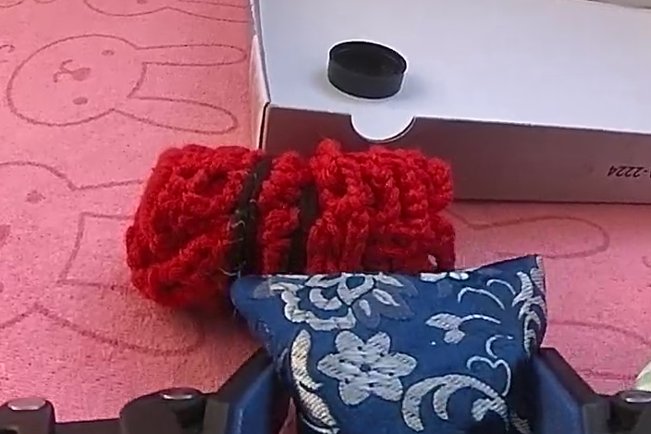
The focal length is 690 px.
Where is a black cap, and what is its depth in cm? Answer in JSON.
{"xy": [362, 68], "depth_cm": 29.3}
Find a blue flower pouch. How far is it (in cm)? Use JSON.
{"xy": [408, 373], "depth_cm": 13.2}
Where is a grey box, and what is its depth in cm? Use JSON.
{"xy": [557, 77], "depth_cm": 34.6}
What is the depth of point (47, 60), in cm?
27.9
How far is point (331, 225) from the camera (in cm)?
17.0
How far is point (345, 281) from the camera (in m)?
0.147
